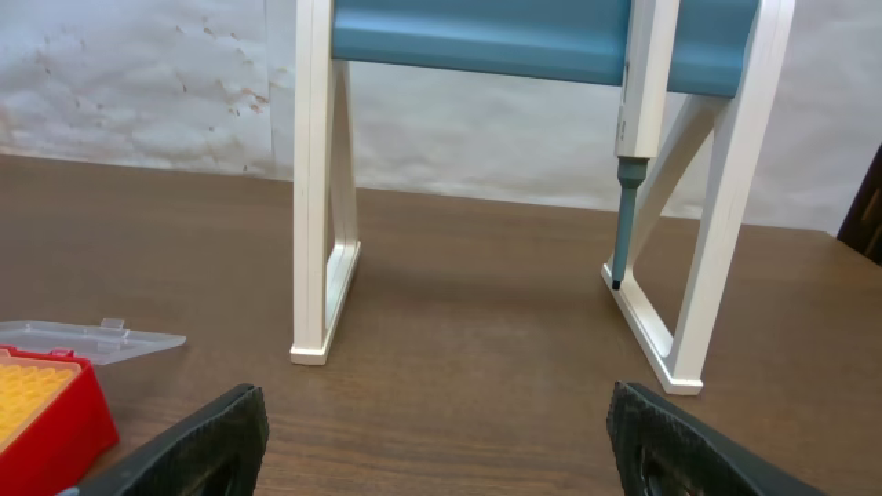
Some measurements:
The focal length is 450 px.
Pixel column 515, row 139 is 86 millimetres above the work surface.
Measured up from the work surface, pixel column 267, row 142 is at 50 millimetres.
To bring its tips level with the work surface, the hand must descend 177 millimetres.
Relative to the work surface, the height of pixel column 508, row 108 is 124 millimetres.
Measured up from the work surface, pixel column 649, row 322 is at 18 millimetres.
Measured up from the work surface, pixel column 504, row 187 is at 17 millimetres.
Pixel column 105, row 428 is 16 millimetres above the work surface.
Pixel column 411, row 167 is 35 millimetres above the work surface.
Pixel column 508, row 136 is 89 millimetres above the work surface.
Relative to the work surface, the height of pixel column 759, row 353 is 0 millimetres.
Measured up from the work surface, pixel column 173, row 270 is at 0 millimetres.
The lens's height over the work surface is 253 millimetres.
